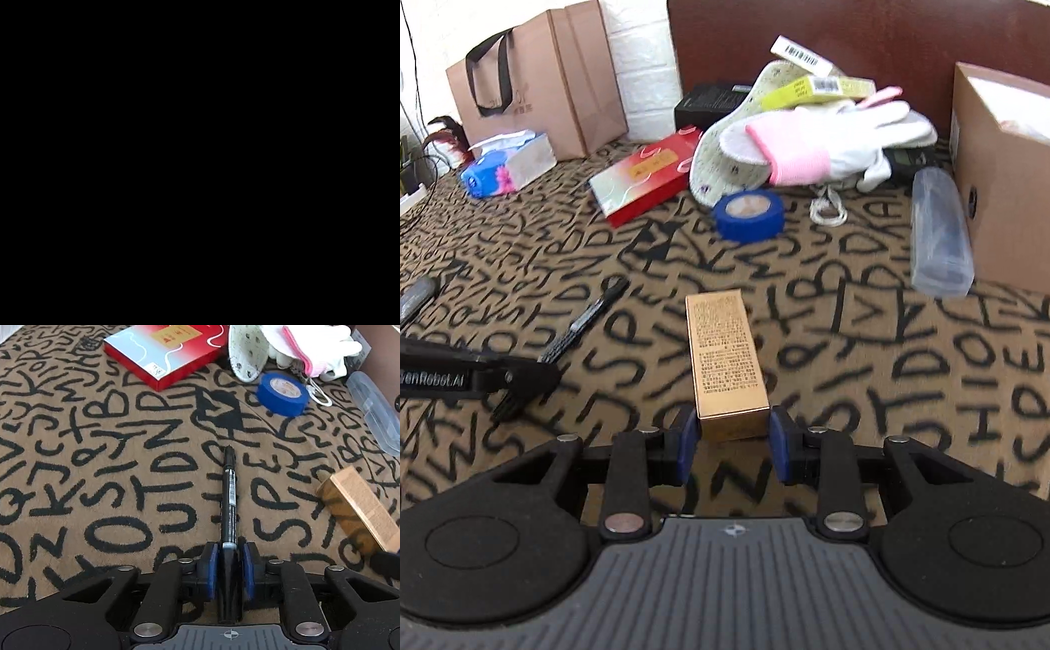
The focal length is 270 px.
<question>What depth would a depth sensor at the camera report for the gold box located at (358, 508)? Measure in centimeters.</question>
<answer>17.9 centimetres</answer>
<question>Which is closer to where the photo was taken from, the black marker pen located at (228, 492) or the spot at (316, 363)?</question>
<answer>the black marker pen located at (228, 492)</answer>
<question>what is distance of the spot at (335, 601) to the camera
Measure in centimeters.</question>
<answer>7.5 centimetres</answer>
